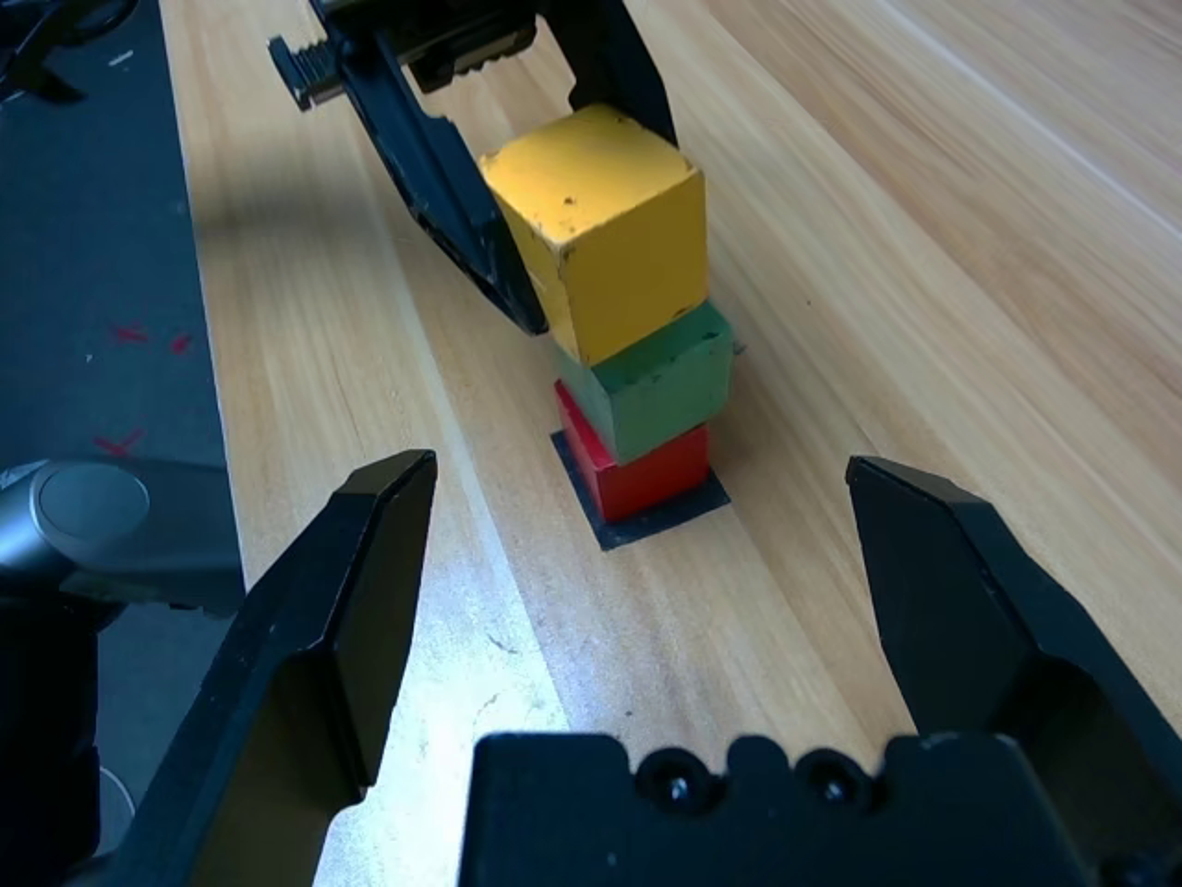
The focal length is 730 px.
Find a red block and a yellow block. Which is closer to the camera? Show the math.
Red block: at (630, 488), depth ≈ 24.4 cm
Yellow block: at (601, 202), depth ≈ 15.6 cm
Compare the depths: 15.6 < 24.4
Closer to the camera: yellow block
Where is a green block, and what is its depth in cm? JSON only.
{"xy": [667, 383], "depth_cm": 20.3}
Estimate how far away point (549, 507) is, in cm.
26.6
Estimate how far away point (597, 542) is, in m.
0.256
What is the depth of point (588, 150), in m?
0.169
